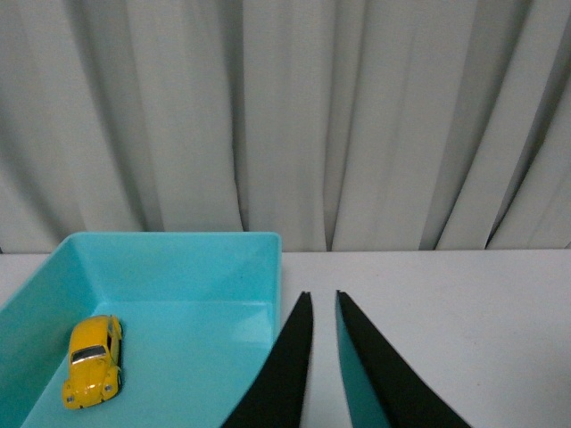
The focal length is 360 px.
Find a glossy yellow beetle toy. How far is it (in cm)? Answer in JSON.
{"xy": [92, 359], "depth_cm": 33.4}
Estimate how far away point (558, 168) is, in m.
0.459
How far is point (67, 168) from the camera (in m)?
0.475
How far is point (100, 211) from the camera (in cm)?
48.4
